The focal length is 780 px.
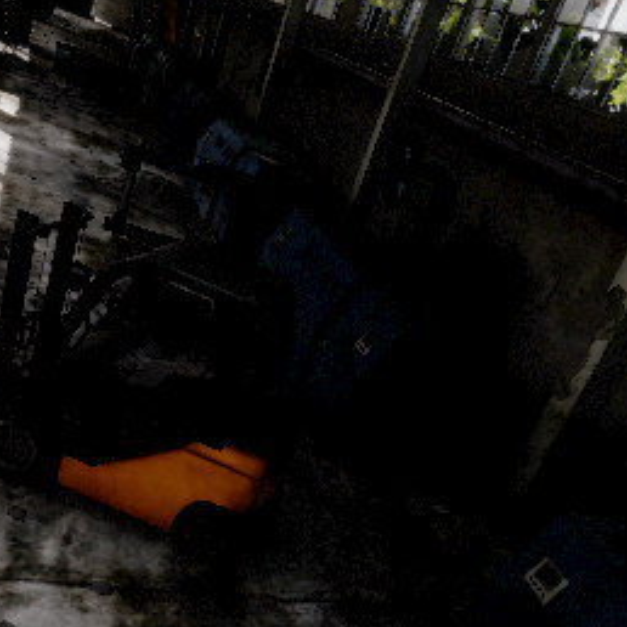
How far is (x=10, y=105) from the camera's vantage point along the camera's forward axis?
21.9 metres

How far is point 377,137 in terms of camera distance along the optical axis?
55.9 feet

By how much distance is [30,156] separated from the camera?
17758mm

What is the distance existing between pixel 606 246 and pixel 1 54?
2165 centimetres

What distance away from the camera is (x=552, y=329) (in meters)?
14.9

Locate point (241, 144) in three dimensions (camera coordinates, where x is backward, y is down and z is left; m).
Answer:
(-17.64, -3.44, 1.48)

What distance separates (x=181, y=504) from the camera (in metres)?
6.50

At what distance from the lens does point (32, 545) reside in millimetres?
6160

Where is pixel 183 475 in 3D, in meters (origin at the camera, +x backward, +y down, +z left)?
(-6.43, 1.37, 1.08)

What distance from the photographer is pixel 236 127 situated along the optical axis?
1938 centimetres

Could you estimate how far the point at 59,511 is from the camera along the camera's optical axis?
263 inches

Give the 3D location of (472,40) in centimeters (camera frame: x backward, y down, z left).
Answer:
(-3268, -1038, -633)

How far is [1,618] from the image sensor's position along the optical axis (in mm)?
5328
